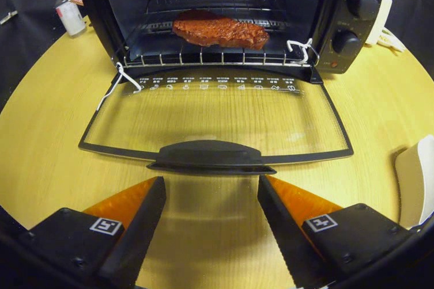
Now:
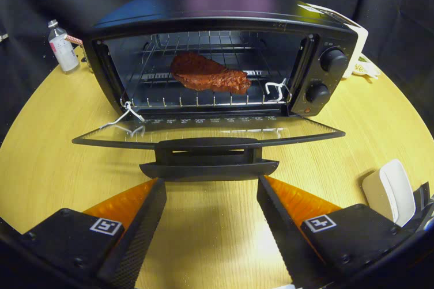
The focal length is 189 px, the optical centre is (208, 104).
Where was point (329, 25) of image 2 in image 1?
out of view
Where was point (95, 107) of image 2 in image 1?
[96, 62]
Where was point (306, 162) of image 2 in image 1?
[334, 128]
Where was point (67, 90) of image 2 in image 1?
[71, 51]
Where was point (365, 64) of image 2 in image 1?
[390, 37]
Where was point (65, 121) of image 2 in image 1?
[64, 81]
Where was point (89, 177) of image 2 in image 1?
[76, 136]
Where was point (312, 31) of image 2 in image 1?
out of view
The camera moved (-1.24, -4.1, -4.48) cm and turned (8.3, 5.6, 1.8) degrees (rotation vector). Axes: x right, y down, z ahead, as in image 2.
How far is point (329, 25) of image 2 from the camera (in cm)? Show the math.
Match in image 1: out of view, so can't triangulate
Depth ~ 16.1 cm
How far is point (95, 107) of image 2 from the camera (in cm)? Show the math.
Match in image 1: (96, 62)
Lens distortion: too large to triangulate
Depth ~ 33.0 cm
